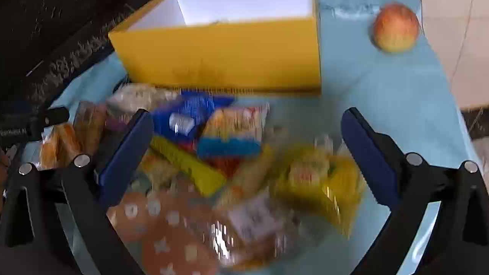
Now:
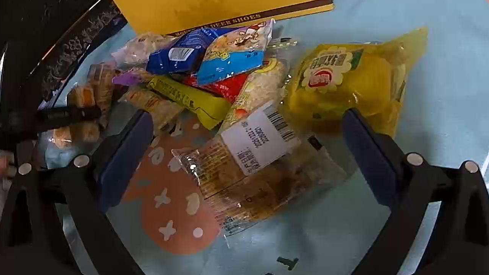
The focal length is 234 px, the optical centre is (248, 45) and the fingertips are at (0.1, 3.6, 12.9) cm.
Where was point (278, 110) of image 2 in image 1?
[271, 197]
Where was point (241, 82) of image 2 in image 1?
[237, 162]
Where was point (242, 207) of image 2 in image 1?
[237, 263]
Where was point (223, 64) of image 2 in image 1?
[222, 146]
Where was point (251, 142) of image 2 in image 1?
[250, 220]
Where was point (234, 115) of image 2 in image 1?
[231, 191]
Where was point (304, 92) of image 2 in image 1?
[290, 184]
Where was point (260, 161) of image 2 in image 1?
[255, 233]
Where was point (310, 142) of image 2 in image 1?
[291, 220]
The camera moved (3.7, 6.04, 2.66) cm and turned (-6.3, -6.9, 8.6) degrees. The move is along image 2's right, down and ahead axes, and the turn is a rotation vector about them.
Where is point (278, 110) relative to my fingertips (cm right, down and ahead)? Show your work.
Same point in image 1: (271, 197)
Lens distortion: too large to triangulate
Depth by eye ≈ 14.1 cm
Right of the camera = (x − centre x) × depth ÷ focal length = (278 − 248) × 14.1 ÷ 234 = 1.8 cm
Down from the camera = (y − centre y) × depth ÷ focal length = (110 − 45) × 14.1 ÷ 234 = 3.9 cm
Offset = (right, down, depth) − fingertips = (1.8, 3.9, 14.1) − (0.1, 3.6, 12.9) = (1.7, 0.3, 1.2) cm
Is that point where the fingertips would close? maybe
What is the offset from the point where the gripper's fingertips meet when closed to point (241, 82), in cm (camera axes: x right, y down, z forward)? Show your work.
Same point in image 1: (237, 162)
Lens distortion: too large to triangulate
Depth by eye ≈ 20.0 cm
Right of the camera = (x − centre x) × depth ÷ focal length = (241 − 248) × 20.0 ÷ 234 = -0.6 cm
Down from the camera = (y − centre y) × depth ÷ focal length = (82 − 45) × 20.0 ÷ 234 = 3.2 cm
Offset = (right, down, depth) − fingertips = (-0.6, 3.2, 20.0) − (0.1, 3.6, 12.9) = (-0.7, -0.4, 7.1) cm
Is that point where the fingertips would close? no
